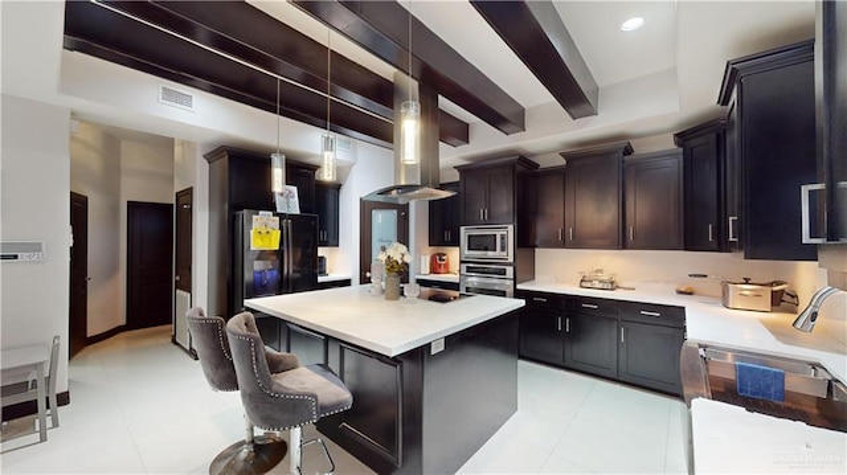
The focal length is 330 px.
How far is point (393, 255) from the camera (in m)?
2.854
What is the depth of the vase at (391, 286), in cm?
284.8
